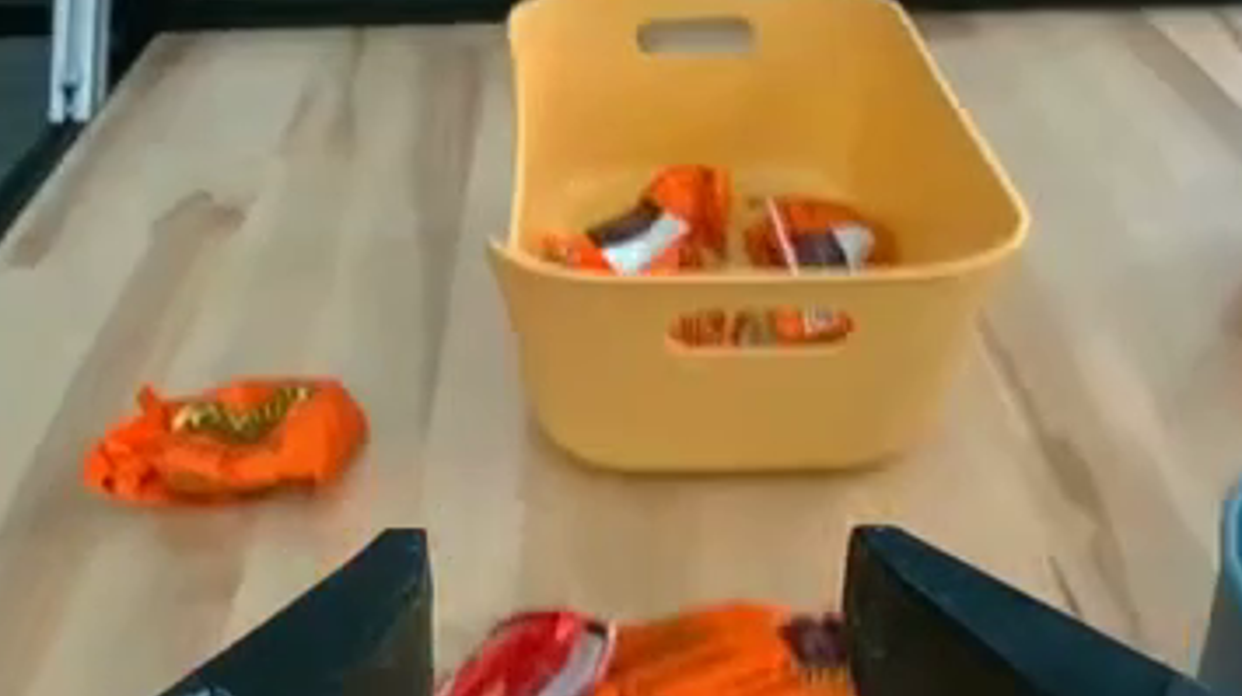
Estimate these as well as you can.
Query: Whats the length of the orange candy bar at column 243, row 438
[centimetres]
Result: 7.8 centimetres
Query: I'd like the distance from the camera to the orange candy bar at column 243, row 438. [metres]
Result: 0.331 metres
